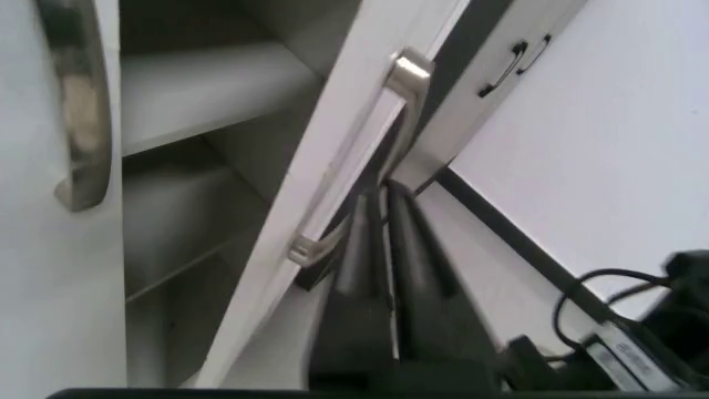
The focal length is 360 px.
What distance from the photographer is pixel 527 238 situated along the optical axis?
1.21 m

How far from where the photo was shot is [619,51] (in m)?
0.89

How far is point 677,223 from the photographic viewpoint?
3.068 feet

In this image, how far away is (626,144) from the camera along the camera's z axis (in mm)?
965

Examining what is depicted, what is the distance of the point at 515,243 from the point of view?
1.22 m
